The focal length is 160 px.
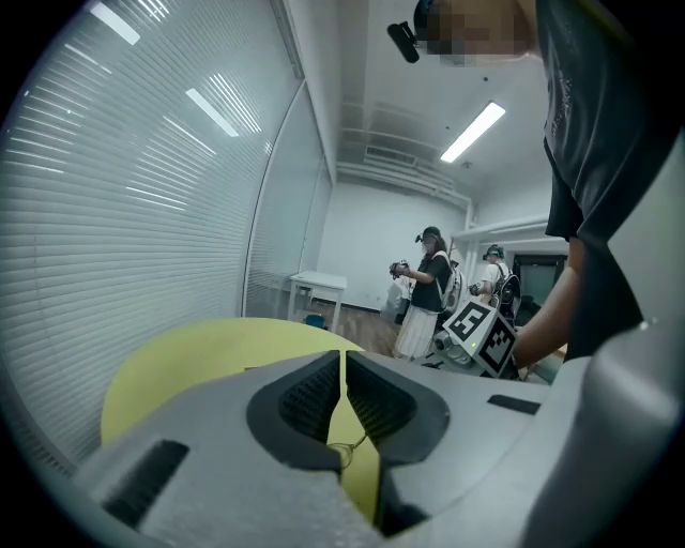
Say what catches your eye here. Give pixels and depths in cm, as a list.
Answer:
- white table (316, 283): 168.4 cm

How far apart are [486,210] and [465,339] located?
396.1 cm

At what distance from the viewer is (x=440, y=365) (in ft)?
0.617

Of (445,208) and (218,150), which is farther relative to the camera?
(445,208)

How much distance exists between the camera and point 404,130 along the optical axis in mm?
2101

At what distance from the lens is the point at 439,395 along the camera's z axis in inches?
1.85

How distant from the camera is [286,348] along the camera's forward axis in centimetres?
53.2

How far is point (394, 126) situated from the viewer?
2.085 metres

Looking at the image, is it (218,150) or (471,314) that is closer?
(471,314)

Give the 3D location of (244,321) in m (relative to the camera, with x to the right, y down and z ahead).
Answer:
(-0.431, 0.219, 0.630)

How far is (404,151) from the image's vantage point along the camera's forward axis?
2.519 metres

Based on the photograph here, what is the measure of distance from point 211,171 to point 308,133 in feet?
4.089

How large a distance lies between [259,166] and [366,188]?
2.755 meters

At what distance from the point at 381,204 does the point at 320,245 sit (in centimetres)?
151.7

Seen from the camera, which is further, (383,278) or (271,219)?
(383,278)

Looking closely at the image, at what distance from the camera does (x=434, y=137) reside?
2.039 meters

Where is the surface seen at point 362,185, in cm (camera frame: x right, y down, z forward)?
(40.7, -179.9, 311.3)

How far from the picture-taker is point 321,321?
6.541 feet
